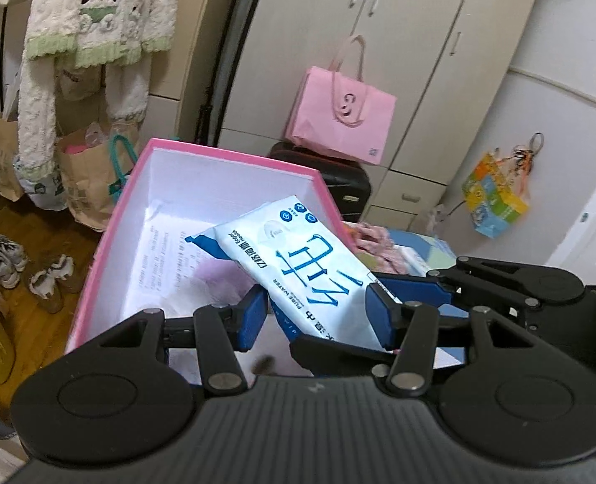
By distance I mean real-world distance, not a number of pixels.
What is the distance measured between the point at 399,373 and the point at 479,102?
1371 mm

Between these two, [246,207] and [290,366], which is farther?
[246,207]

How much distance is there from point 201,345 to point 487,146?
138.5 centimetres

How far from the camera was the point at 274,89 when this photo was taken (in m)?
0.965

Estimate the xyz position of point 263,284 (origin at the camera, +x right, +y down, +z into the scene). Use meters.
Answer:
(-0.016, 0.021, 0.148)

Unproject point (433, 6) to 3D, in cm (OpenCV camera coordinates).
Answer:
(47.4, -82.4, 79.0)

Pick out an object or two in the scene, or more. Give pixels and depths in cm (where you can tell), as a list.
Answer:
- pink paper bag (344, 115): 94.3 cm
- black suitcase (344, 182): 98.4 cm
- big wardrobe (394, 64): 94.0 cm
- pink box (143, 219)

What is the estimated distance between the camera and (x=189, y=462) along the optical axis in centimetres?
3.7

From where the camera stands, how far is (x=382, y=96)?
94.6 cm

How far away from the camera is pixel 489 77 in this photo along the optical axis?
3.194ft

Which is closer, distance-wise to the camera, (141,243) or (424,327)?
(424,327)

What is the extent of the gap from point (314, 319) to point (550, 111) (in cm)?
119.3

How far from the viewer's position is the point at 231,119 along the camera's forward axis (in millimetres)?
1019

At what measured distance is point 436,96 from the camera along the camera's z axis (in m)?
1.030

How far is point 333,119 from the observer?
94.2 cm

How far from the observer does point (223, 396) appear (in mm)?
59

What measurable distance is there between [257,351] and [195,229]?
0.217 m

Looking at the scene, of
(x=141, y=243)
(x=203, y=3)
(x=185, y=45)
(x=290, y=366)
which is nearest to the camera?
(x=290, y=366)
